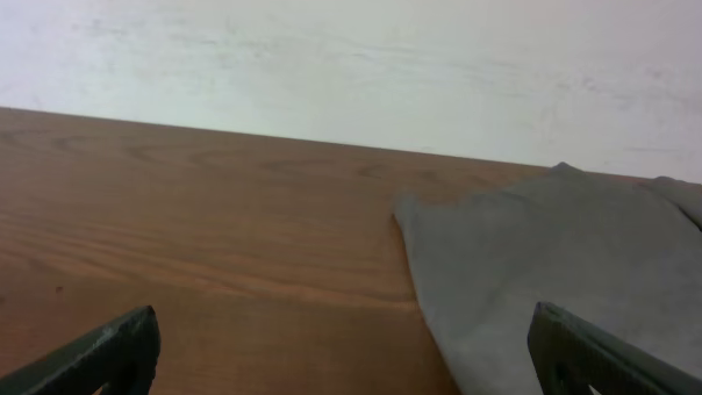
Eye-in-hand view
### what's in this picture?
a grey piece of fabric lies on a brown wooden surface with a pale wall behind it, and two dark gripper fingers poke in at the bottom.

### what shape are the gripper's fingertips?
they're long and angled, tapering towards the blunt ends that point in at the middle.

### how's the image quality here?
a bit dim and slightly soft

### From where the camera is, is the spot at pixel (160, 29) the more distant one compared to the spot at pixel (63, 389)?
Yep.

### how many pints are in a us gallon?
there are 8 pints in a us gallon.

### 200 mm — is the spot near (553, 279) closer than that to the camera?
Nope.

